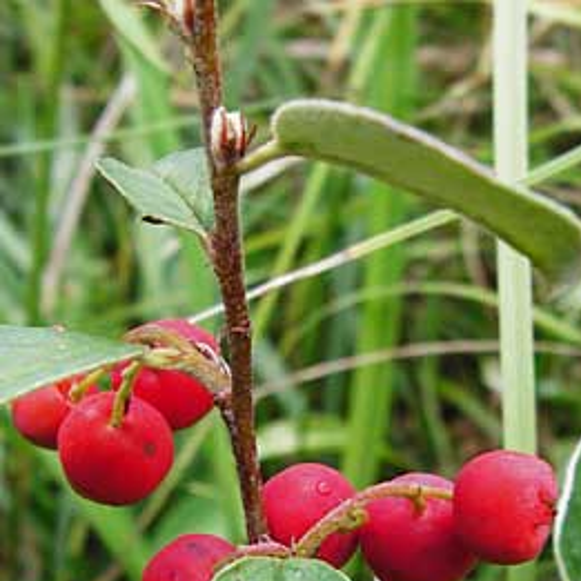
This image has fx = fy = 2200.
In this image, the depth of the cluster of red berries at 388,535 is roughly sixteen centimetres.
From the lens, point 350,152 is about fourteen centimetres away.
Between the green leaf at 448,188 and the ripe red fruit at 415,542, the nearer to the camera turns out to be the green leaf.
The distance from the camera to point 132,479 is sixteen centimetres.
